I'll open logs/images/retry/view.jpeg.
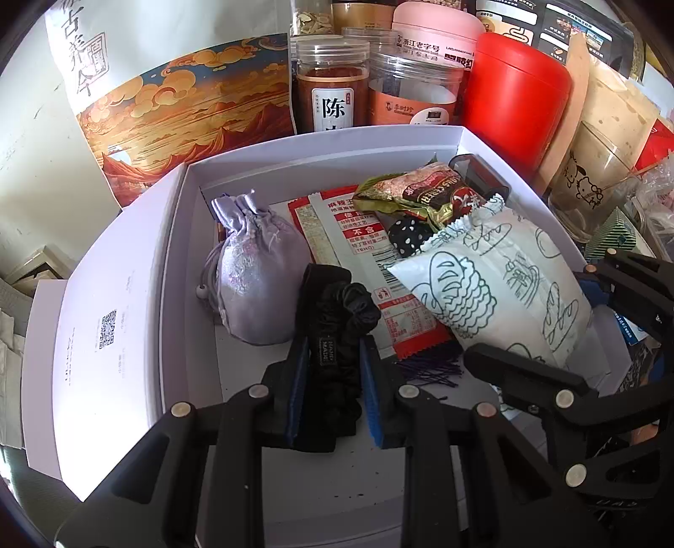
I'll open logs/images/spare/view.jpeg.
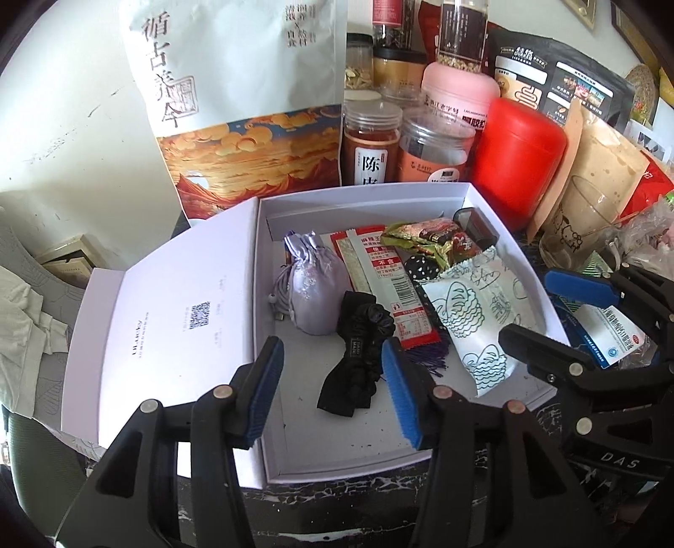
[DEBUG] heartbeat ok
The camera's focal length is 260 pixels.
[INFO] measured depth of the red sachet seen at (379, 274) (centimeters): 23.1
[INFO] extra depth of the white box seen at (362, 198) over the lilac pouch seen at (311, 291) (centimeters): 6.9
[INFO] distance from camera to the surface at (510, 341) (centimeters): 10.5
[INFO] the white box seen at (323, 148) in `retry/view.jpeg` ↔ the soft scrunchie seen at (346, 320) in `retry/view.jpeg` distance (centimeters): 12.6
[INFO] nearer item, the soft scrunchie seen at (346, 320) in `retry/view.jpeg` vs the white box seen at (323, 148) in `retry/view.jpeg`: soft scrunchie
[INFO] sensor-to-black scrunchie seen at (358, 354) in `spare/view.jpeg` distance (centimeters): 17.8
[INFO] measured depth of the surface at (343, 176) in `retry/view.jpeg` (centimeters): 19.7
